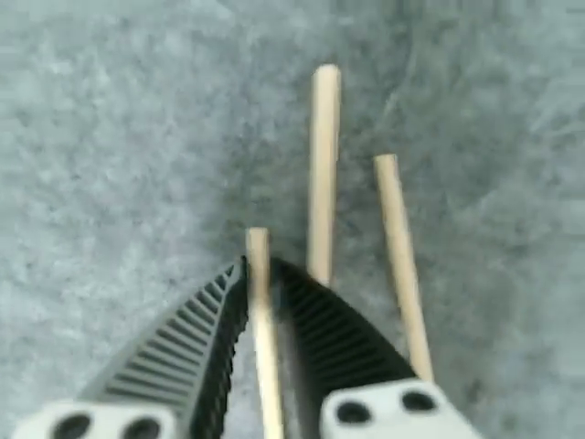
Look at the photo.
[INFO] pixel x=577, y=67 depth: 10.3 cm
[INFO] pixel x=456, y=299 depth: 12.1 cm
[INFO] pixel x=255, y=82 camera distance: 10.5 cm
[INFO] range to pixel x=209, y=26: 10.2 cm
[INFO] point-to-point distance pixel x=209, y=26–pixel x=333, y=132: 4.0 cm
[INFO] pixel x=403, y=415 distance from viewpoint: 7.1 cm
